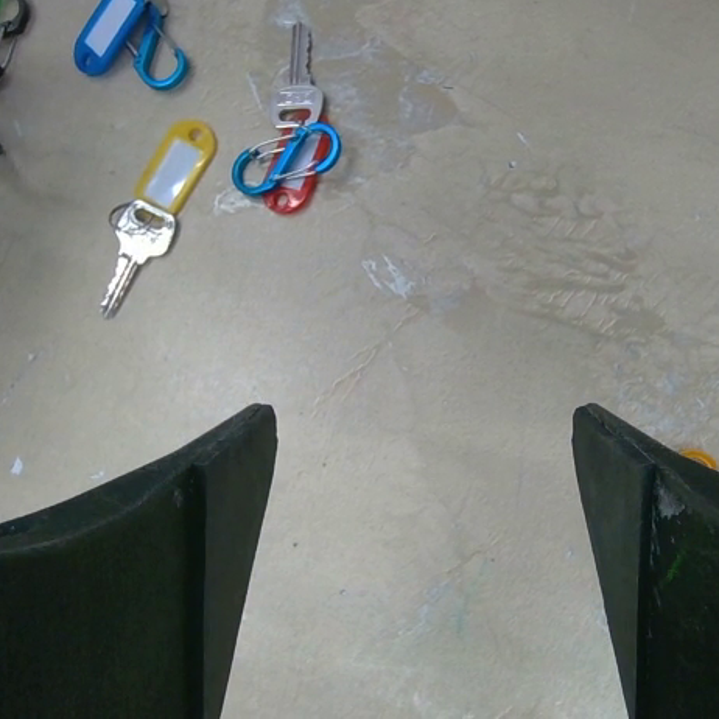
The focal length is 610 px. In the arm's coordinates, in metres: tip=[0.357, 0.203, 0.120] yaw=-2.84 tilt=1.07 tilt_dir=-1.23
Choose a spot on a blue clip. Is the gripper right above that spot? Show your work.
Blue clip: at (156, 35)
Going straight down, the gripper lands at: (446, 436)
Gap right in the image ~ -0.132 m
Gap up in the image ~ 0.185 m
Image right, in the arm's axes = (cos(yaw), sin(yaw)) = (cos(-2.84), sin(-2.84)) = (-0.955, -0.297)
Image up, in the arm's axes = (-sin(yaw), cos(yaw)) = (0.297, -0.955)
Move = gap right * image right + gap up * image up = -0.132 * (-0.955, -0.297) + 0.185 * (0.297, -0.955) = (0.181, -0.137) m
Goal = tip + move = (0.357, 0.203) + (0.181, -0.137) = (0.538, 0.066) m
Length of the move = sqrt(0.181**2 + (-0.137)**2) = 0.227 m
Lined up (within 0.02 m)? 0.227 >= 0.02, so no
